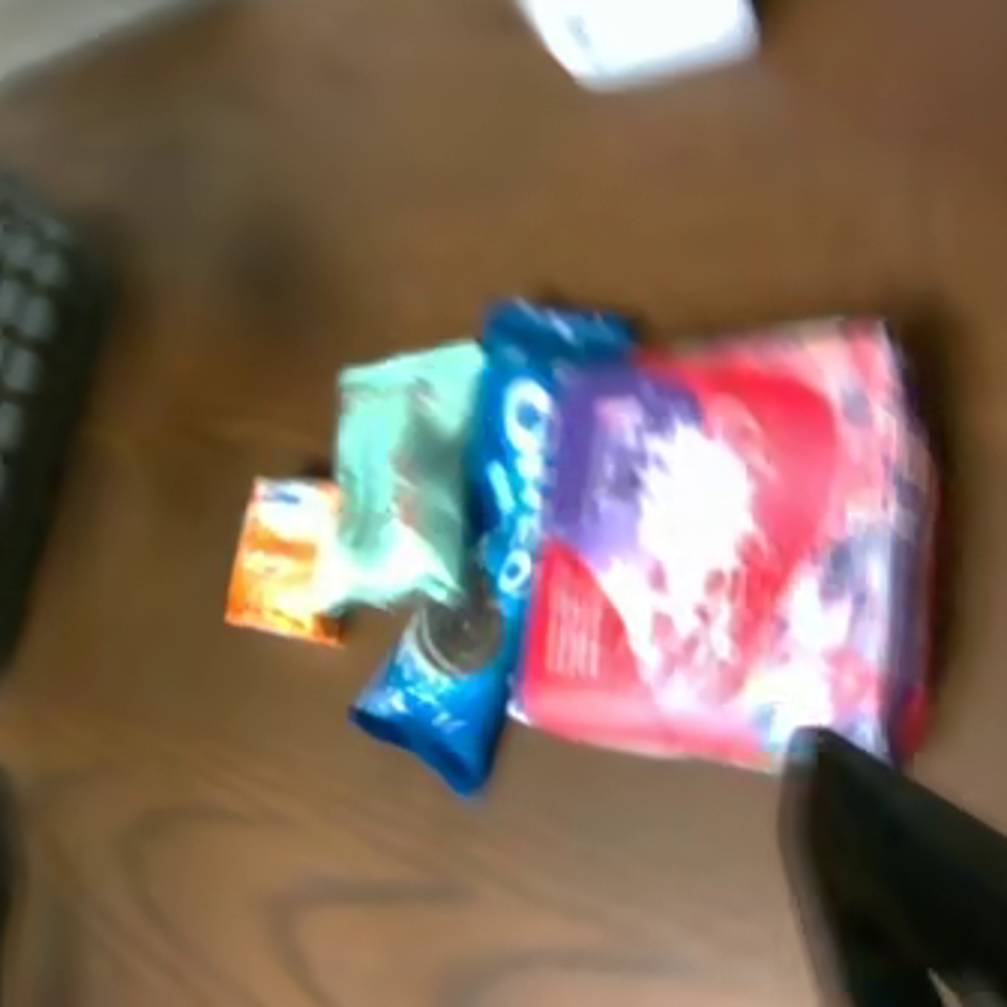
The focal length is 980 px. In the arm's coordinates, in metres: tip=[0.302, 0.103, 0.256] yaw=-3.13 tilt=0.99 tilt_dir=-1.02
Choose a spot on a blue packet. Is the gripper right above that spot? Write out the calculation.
Blue packet: pixel (430, 705)
Spot straight below the gripper: (923, 848)
Gap right in the image ≈ -0.159 m
Gap up in the image ≈ 0.052 m
Image right, in the arm's axes = (cos(yaw), sin(yaw)) = (cos(-3.13), sin(-3.13)) = (-1.000, -0.012)
Image up, in the arm's axes = (-sin(yaw), cos(yaw)) = (0.012, -1.000)
Move = gap right × image right + gap up × image up = -0.159 × (-1.000, -0.012) + 0.052 × (0.012, -1.000) = (0.160, -0.050) m
New position = tip + move = (0.302, 0.103) + (0.160, -0.050) = (0.462, 0.053) m
Distance to move = √(0.160² + (-0.050)²) = 0.168 m
Lined up (within 0.02 m)? 0.168 ≥ 0.02, so no
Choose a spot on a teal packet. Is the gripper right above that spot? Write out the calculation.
Teal packet: pixel (397, 555)
Spot straight below the gripper: (923, 848)
Gap right in the image ≈ -0.164 m
Gap up in the image ≈ 0.109 m
Image right, in the arm's axes = (cos(yaw), sin(yaw)) = (cos(-3.13), sin(-3.13)) = (-1.000, -0.012)
Image up, in the arm's axes = (-sin(yaw), cos(yaw)) = (0.012, -1.000)
Move = gap right × image right + gap up × image up = -0.164 × (-1.000, -0.012) + 0.109 × (0.012, -1.000) = (0.165, -0.107) m
New position = tip + move = (0.302, 0.103) + (0.165, -0.107) = (0.467, -0.004) m
Distance to move = √(0.165² + (-0.107)²) = 0.197 m
Lined up (within 0.02 m)? 0.197 ≥ 0.02, so no
